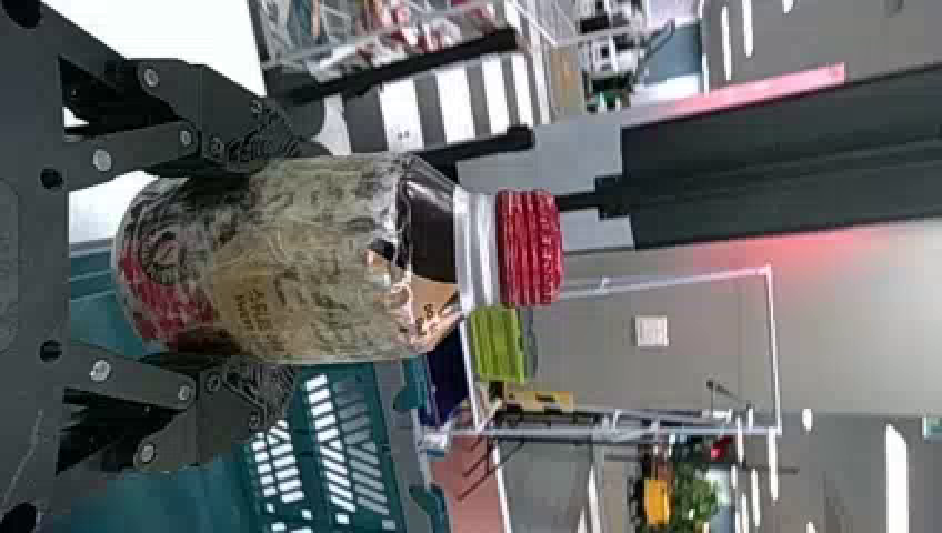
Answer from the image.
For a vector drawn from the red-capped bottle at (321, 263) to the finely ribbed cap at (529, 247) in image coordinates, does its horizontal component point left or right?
Right.

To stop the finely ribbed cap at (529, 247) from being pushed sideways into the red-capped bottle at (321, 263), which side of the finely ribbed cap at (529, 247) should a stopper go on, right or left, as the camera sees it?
Left.

